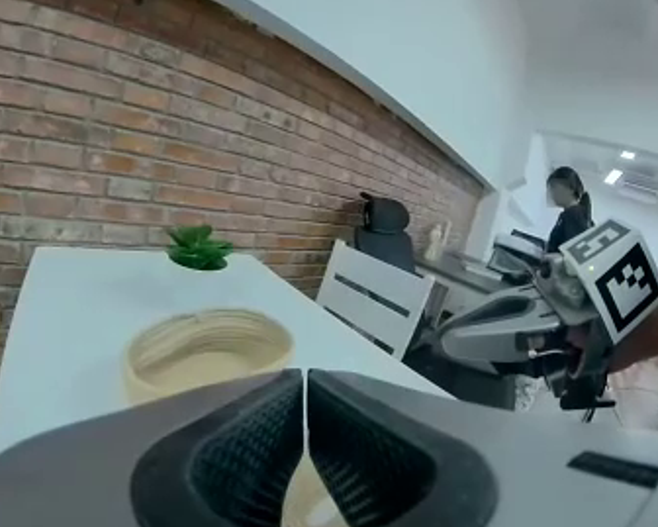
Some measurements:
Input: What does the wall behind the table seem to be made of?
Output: Bricks
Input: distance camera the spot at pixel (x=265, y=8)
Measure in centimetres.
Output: 56.6 centimetres
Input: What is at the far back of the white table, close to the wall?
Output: It is a small green potted plant.
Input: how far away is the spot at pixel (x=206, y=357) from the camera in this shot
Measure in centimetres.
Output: 39.7 centimetres
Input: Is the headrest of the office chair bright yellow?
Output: No, it's black.
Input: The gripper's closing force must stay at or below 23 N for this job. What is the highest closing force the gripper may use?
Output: The gripper may use a closing force of at most 23 N.
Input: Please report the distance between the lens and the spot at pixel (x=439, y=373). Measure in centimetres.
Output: 95.4 centimetres
